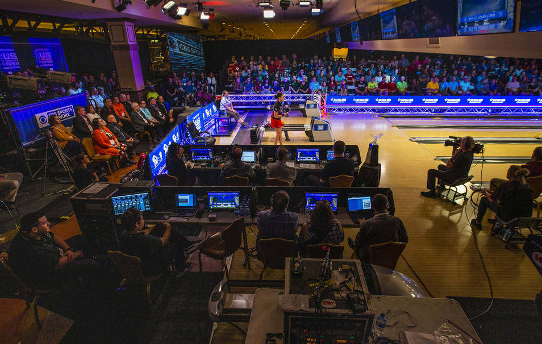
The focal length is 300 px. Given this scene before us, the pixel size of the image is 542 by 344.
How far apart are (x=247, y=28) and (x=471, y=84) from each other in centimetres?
2140

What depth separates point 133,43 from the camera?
40.9ft

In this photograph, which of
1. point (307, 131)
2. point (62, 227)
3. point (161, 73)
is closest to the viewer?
point (62, 227)

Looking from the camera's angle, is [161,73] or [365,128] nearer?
[365,128]

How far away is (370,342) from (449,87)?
46.9ft

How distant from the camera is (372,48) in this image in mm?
15959

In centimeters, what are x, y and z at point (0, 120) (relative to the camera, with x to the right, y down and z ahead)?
(-761, -147, 865)

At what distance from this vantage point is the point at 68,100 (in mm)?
9431

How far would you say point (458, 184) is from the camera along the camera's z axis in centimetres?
581

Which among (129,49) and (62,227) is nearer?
(62,227)

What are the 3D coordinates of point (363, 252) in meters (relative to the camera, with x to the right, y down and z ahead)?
(1.15, 1.00, 3.65)

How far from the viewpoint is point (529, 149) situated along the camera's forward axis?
29.9 ft

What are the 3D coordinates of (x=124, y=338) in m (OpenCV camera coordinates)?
(-1.60, 1.83, 3.34)

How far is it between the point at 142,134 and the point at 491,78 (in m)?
15.1

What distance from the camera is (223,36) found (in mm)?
28789

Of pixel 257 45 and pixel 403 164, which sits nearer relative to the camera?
pixel 403 164

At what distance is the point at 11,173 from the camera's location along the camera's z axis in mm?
5968

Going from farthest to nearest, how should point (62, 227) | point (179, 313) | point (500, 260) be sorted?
1. point (62, 227)
2. point (500, 260)
3. point (179, 313)

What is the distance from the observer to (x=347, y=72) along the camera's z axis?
14954 mm

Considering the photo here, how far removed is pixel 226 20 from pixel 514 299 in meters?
22.3

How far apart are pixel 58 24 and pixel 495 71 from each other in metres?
21.3

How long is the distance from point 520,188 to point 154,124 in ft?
32.0

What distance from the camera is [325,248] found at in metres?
3.39
